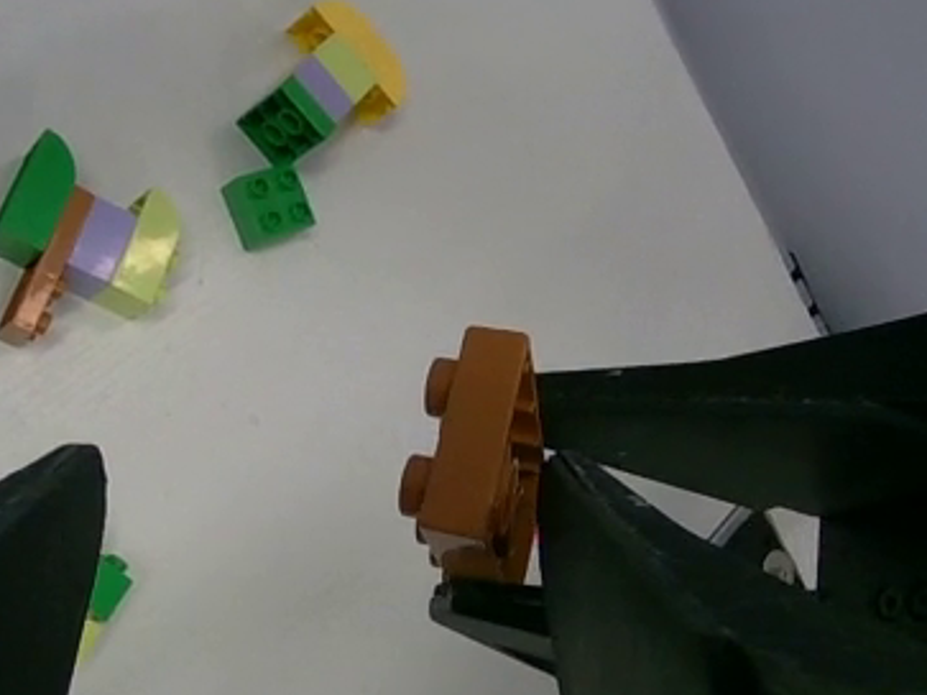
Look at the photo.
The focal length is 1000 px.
<question>Camera view: the brown lego near (471,494) left or right of the gripper? Tell me briefly.</question>
<answer>Should be right.</answer>
<question>Are my fingertips within 8.8 inches of the green brick near (266,200)? Yes or no?</question>
<answer>no</answer>
<question>depth from camera for the brown lego near (471,494)
Tell me briefly.</question>
<answer>Somewhere near 5.4 inches.</answer>
